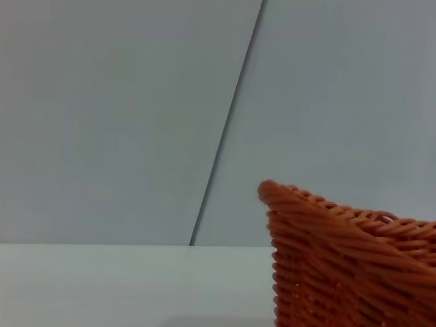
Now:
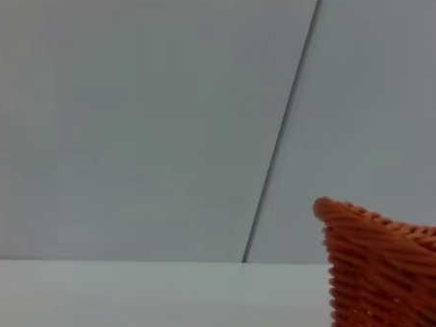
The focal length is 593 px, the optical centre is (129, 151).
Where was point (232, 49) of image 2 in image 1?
[181, 28]
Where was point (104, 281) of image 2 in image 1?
[46, 266]
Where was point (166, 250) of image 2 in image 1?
[111, 234]
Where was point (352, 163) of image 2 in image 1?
[299, 147]
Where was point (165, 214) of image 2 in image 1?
[111, 197]
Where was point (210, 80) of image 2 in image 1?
[158, 60]
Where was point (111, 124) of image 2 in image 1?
[55, 103]
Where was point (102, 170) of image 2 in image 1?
[46, 151]
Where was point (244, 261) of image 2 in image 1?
[191, 244]
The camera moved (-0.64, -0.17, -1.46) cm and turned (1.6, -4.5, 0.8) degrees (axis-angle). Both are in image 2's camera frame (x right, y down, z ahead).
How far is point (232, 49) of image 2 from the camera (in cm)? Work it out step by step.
Match in image 1: (181, 28)
Lens distortion: small
Corrected for the turn = (181, 28) rotated by (-1.6, 4.5, -0.8) degrees = (226, 43)
Parallax in x = 226 - 232 = -6 px, too small to triangulate
Depth ≈ 42.5 cm
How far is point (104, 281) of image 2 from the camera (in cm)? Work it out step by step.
Match in image 1: (46, 266)
Lens distortion: small
Corrected for the turn = (46, 266) rotated by (-1.6, 4.5, -0.8) degrees = (94, 283)
Parallax in x = 94 - 104 = -10 px
Pixels from centre = 94 - 129 = -35 px
Depth = (focal length * move right - pixels from centre * move ahead) / parallax = (593 * (-0.64) - (-35) * (-1.46)) / (-10) = (-379.52 - 51.1) / (-10) = -430.62 / (-10) = 43.1 cm
